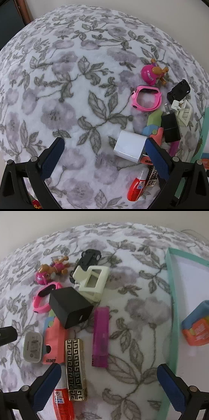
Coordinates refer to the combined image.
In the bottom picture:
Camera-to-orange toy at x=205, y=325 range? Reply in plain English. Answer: Around 8.4cm.
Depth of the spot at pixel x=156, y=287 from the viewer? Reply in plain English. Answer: About 17.2cm from the camera.
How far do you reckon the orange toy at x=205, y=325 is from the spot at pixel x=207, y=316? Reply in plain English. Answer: 1.1cm
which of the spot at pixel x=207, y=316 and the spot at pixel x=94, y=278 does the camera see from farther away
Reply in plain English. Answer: Probably the spot at pixel x=94, y=278.
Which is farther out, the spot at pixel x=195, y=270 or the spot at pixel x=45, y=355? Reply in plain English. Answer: Probably the spot at pixel x=195, y=270.
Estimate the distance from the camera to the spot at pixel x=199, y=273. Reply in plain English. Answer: The spot at pixel x=199, y=273 sits about 17.0cm away.
